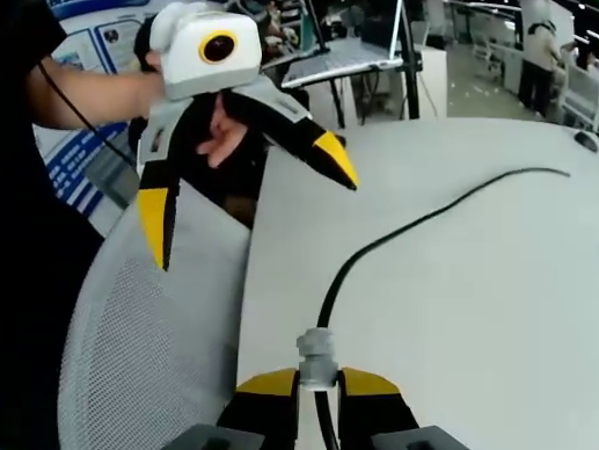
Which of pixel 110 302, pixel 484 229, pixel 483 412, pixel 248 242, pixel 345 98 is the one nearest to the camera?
pixel 483 412

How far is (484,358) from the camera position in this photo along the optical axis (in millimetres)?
160

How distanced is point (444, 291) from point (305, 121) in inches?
8.60

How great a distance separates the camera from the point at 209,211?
1.082ft

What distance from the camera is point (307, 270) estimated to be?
293mm

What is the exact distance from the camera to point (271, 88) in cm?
18.4

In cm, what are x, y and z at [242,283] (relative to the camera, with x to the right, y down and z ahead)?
(-7.9, 8.0, 32.6)

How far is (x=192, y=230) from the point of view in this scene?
30.9cm

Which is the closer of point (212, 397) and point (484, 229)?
point (212, 397)

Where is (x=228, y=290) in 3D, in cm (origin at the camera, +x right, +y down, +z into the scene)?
(-9.5, 8.6, 30.9)

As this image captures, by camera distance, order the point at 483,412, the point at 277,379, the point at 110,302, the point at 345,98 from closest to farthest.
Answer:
the point at 277,379 < the point at 483,412 < the point at 110,302 < the point at 345,98

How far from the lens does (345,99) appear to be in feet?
5.14

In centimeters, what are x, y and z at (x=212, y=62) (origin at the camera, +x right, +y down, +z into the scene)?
(-6.0, -11.4, 13.4)

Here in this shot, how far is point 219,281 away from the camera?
1.010 ft

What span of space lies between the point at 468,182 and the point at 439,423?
341 millimetres

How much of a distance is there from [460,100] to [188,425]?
337.6 cm

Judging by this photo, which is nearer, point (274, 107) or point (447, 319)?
point (274, 107)

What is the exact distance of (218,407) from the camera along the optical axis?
0.21m

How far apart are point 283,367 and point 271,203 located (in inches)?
10.22

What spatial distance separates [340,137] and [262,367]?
1.361 feet

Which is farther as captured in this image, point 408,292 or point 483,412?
point 408,292

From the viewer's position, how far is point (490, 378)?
144 millimetres

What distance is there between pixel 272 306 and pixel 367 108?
235.6 centimetres
